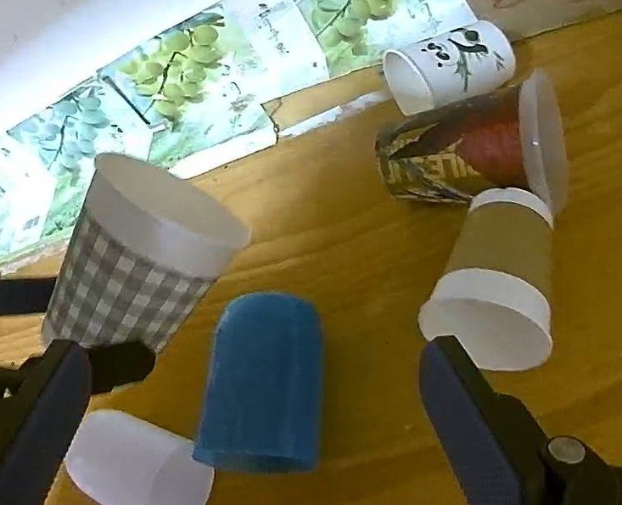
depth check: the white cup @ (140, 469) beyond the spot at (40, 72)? no
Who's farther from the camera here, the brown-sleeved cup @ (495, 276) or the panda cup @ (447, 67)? the panda cup
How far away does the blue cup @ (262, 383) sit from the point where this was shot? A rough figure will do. 27cm
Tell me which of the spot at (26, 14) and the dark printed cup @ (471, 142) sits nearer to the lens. the dark printed cup @ (471, 142)
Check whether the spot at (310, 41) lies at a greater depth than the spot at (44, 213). no
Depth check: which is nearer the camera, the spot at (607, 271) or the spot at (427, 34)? the spot at (607, 271)
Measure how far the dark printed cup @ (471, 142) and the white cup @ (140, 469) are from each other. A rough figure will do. 26cm
